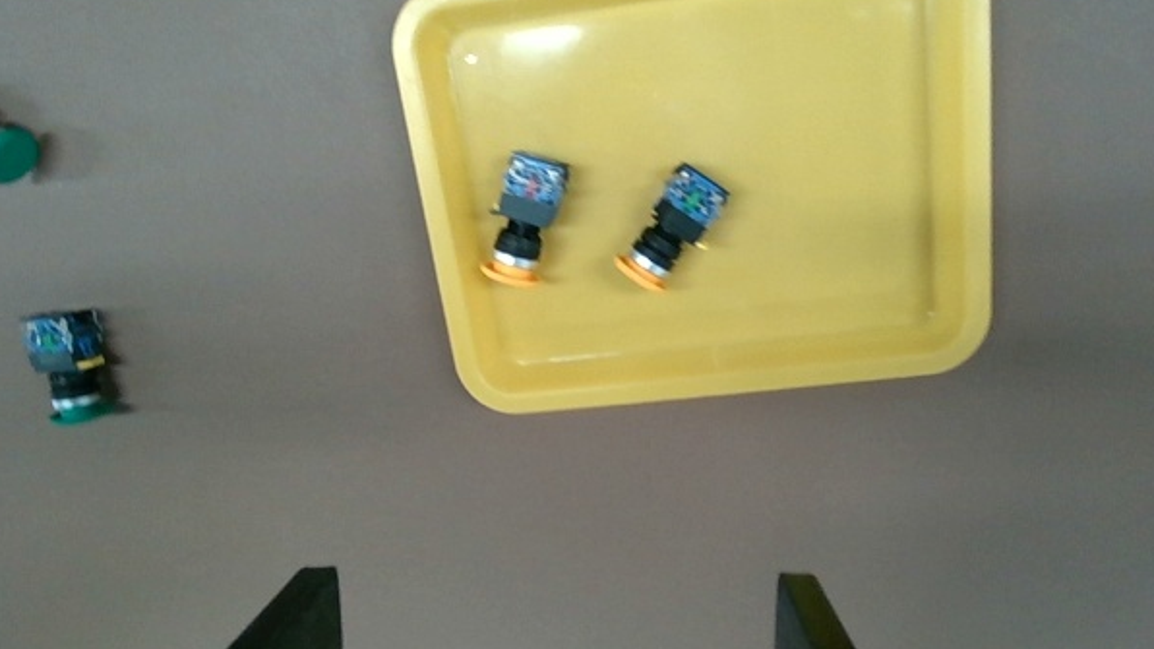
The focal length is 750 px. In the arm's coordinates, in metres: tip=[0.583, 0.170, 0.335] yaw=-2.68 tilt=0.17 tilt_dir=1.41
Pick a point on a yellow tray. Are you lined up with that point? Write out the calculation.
Yellow tray: pixel (806, 61)
Spot straight below the gripper: (642, 285)
Gap right in the picture ≈ 0.098 m
Gap up in the picture ≈ 0.131 m
Picture right, in the arm's axes = (cos(yaw), sin(yaw)) = (cos(-2.68), sin(-2.68)) = (-0.895, -0.445)
Picture up, in the arm's axes = (-sin(yaw), cos(yaw)) = (0.445, -0.895)
Move = gap right · picture right + gap up · picture up = 0.098 · (-0.895, -0.445) + 0.131 · (0.445, -0.895) = (-0.029, -0.161) m
New position = tip + move = (0.583, 0.170) + (-0.029, -0.161) = (0.554, 0.009) m
Distance to move = √((-0.029)² + (-0.161)²) = 0.164 m
Lined up (within 0.02 m)? 0.164 ≥ 0.02, so no
